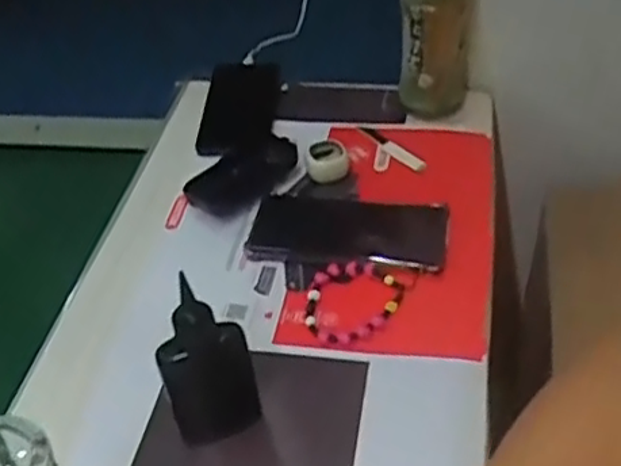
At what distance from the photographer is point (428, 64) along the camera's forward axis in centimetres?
73.0

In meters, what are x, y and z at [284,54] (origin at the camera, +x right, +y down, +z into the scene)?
(-0.034, -0.236, 1.031)

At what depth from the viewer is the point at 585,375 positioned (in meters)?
0.348

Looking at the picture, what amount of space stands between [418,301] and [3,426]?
345mm

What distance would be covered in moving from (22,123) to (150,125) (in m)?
0.174

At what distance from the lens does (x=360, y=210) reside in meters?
0.677

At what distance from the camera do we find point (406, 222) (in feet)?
2.165

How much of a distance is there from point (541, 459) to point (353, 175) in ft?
1.326

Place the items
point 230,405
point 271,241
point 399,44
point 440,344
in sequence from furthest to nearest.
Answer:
1. point 399,44
2. point 271,241
3. point 440,344
4. point 230,405

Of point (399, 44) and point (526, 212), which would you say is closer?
point (399, 44)

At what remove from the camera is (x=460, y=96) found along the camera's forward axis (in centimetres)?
75.1

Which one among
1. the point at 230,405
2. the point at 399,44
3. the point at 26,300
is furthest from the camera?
the point at 26,300

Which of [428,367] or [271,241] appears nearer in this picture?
[428,367]

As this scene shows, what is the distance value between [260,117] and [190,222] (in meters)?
0.139

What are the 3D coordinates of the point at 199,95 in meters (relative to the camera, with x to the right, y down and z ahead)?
(-0.116, -0.144, 0.821)

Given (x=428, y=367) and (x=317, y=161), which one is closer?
(x=428, y=367)

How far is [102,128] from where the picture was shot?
3.018 feet

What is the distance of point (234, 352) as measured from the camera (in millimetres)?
493

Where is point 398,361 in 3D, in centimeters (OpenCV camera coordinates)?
(6.4, 9.3, 56.1)

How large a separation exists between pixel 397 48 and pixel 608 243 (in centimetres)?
39.4

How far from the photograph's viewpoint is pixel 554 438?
0.332 metres

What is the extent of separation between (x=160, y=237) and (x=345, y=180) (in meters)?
0.173

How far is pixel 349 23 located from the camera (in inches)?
33.33
